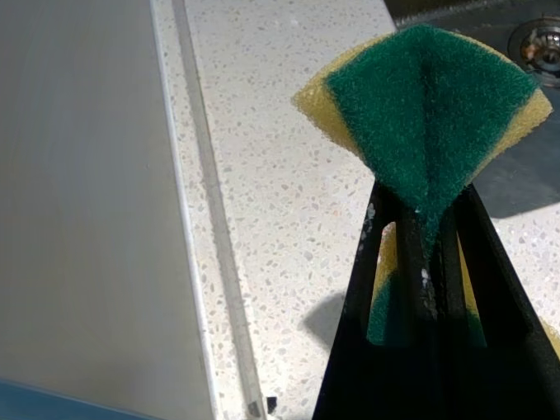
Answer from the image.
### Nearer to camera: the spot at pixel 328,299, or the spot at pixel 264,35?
the spot at pixel 328,299

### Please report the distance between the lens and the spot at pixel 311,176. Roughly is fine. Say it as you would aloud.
thirty-six centimetres

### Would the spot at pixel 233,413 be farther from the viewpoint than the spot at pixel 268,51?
no

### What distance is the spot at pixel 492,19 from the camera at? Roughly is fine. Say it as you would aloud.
sixty-eight centimetres

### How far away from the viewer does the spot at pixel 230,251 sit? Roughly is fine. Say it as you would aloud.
thirty-four centimetres

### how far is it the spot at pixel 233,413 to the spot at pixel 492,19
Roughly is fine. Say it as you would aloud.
sixty-two centimetres

